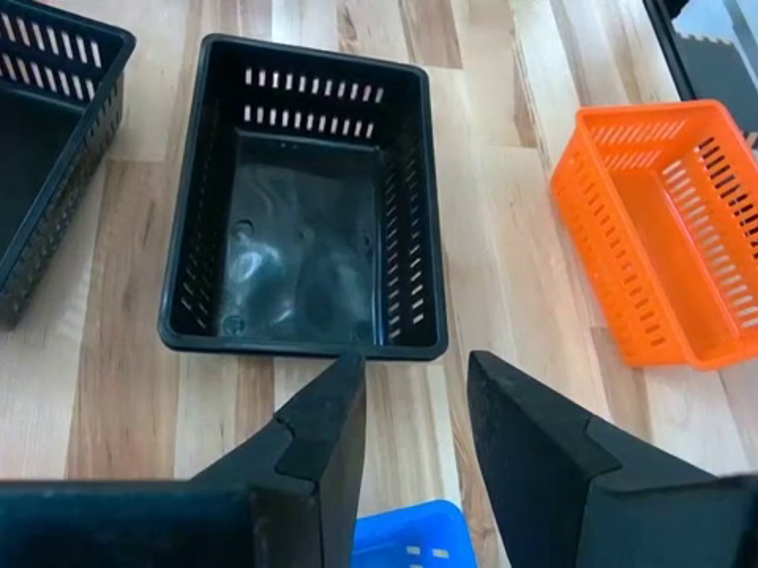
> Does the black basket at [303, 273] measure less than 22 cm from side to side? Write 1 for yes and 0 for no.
1
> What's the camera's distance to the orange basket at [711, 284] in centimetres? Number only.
33.1
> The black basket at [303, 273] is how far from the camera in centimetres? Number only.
27.1
